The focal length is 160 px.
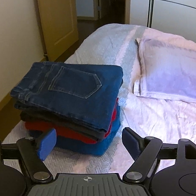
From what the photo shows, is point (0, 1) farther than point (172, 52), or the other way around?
point (0, 1)

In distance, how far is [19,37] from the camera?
49.35 inches

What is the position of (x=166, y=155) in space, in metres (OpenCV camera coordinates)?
(0.042, 0.035, 0.084)

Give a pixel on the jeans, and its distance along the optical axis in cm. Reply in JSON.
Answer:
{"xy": [71, 94], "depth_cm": 38.8}

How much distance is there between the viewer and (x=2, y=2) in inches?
37.01

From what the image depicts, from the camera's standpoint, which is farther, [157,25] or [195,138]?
[157,25]

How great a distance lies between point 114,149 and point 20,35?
133.5 cm

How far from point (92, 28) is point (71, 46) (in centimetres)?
72.7

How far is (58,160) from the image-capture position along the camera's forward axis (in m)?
0.409

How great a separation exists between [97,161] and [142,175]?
374 millimetres

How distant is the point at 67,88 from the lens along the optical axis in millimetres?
401

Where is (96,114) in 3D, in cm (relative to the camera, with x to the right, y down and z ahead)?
(-0.4, 3.7, 35.8)

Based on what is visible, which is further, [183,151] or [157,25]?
[157,25]

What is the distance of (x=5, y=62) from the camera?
1.179m

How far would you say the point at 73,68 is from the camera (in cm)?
46.3

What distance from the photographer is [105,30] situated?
98.0 cm

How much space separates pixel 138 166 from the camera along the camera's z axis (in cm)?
6.7

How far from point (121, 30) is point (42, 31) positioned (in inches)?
37.53
